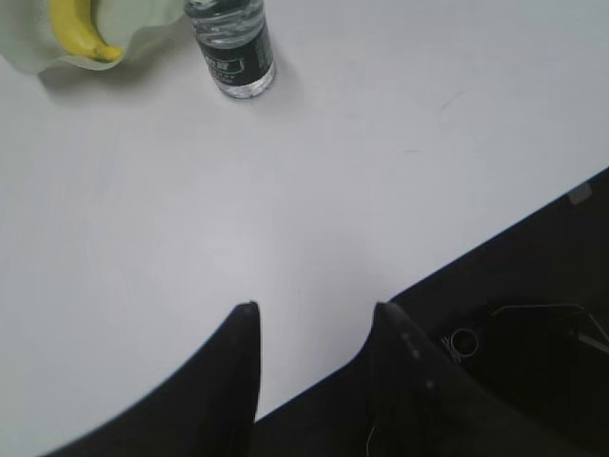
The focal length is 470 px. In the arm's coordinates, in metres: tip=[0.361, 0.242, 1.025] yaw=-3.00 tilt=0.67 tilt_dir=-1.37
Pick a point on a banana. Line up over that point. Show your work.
Banana: pixel (74, 30)
Where the gripper would land: (323, 353)
Error right in the image ≈ -0.226 m
Error up in the image ≈ 0.280 m
Image right, in the arm's axes = (cos(yaw), sin(yaw)) = (cos(-3.00), sin(-3.00)) = (-0.990, -0.141)
Image up, in the arm's axes = (-sin(yaw), cos(yaw)) = (0.141, -0.990)
Move = error right * image right + error up * image up = -0.226 * (-0.990, -0.141) + 0.280 * (0.141, -0.990) = (0.263, -0.245) m
Goal = tip + move = (0.361, 0.242) + (0.263, -0.245) = (0.624, -0.003) m
Length of the move = sqrt(0.263^2 + (-0.245)^2) = 0.359 m
Lined up already (within 0.02 m)? 0.359 >= 0.02, so no
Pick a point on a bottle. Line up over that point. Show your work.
Bottle: pixel (229, 28)
Where the gripper would land: (323, 353)
Error right in the image ≈ -0.068 m
Error up in the image ≈ 0.228 m
Image right, in the arm's axes = (cos(yaw), sin(yaw)) = (cos(-3.00), sin(-3.00)) = (-0.990, -0.141)
Image up, in the arm's axes = (-sin(yaw), cos(yaw)) = (0.141, -0.990)
Move = error right * image right + error up * image up = -0.068 * (-0.990, -0.141) + 0.228 * (0.141, -0.990) = (0.099, -0.216) m
Goal = tip + move = (0.361, 0.242) + (0.099, -0.216) = (0.460, 0.026) m
Length of the move = sqrt(0.099^2 + (-0.216)^2) = 0.238 m
Lined up already (within 0.02 m)? 0.238 >= 0.02, so no
